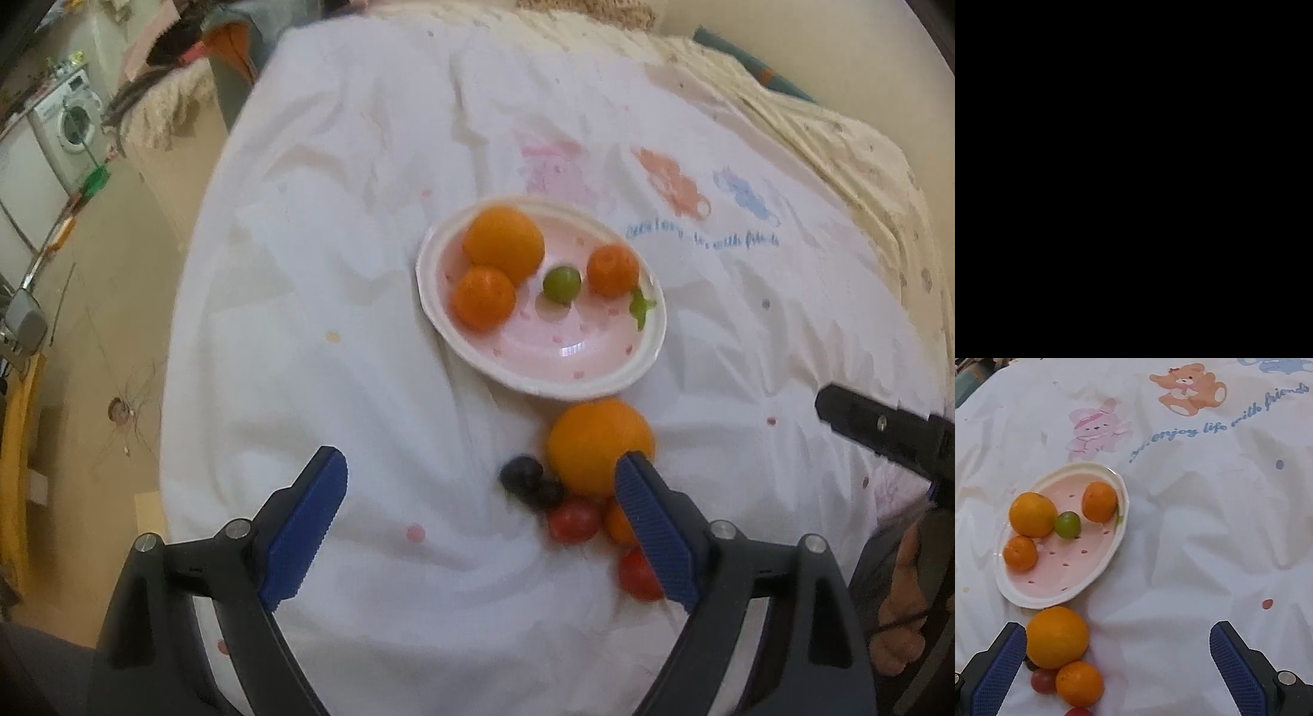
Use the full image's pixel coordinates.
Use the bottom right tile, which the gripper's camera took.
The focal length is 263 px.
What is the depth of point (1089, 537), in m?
0.303
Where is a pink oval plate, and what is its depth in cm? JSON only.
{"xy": [1044, 601], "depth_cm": 26.3}
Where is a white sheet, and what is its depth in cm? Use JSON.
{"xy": [1277, 534], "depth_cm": 20.1}
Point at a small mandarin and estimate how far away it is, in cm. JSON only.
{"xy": [1079, 682], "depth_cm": 20.2}
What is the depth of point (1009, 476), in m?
0.416
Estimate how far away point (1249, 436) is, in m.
0.245
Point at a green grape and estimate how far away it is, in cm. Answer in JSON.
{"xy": [1067, 524], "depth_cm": 30.0}
